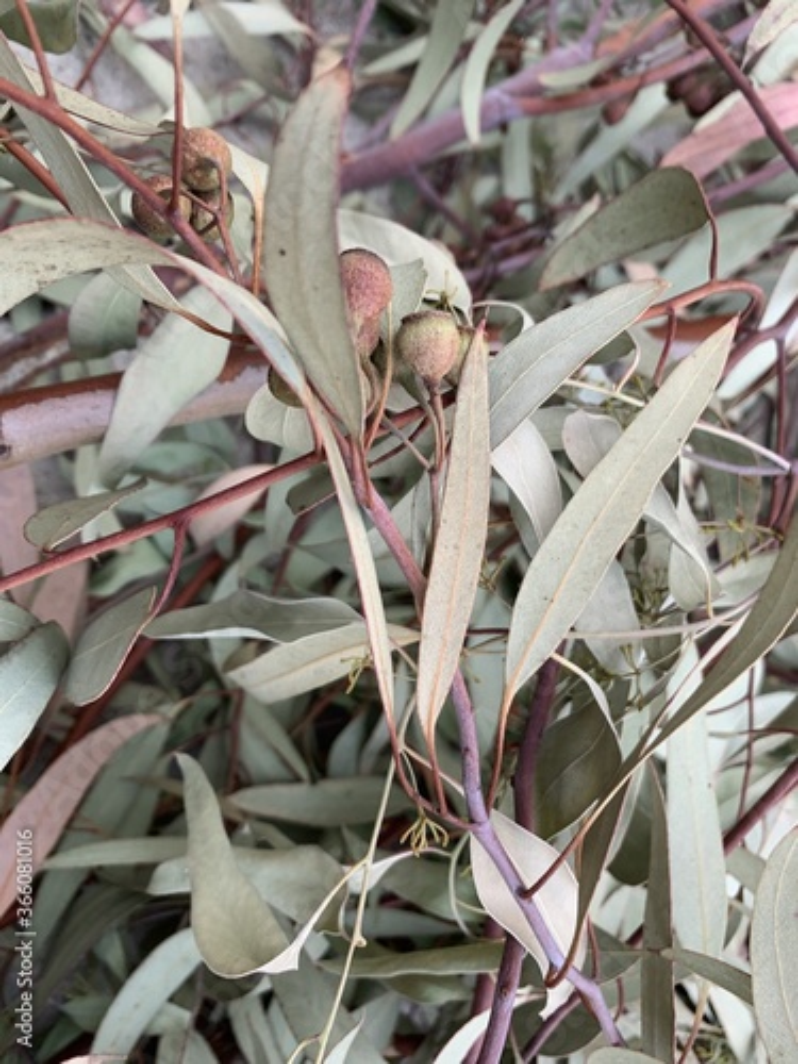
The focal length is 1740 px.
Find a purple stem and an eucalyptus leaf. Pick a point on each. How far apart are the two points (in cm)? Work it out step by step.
Purple stem: pixel (477, 786), depth: about 37.9 cm
Eucalyptus leaf: pixel (456, 543), depth: about 35.9 cm
Gap across the image: about 5.3 cm
Depth gap = 37.9 - 35.9 = 2.0 cm
Total distance = sqrt(gap across the image^2 + depth gap^2) = sqrt(5.3^2 + 2.0^2) = 5.7 cm
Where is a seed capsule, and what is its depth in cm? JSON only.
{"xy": [364, 296], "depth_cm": 34.6}
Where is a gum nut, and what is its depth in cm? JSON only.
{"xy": [428, 343], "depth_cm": 35.7}
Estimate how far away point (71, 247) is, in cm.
32.7
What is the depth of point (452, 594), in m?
0.361
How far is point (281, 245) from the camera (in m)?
0.310
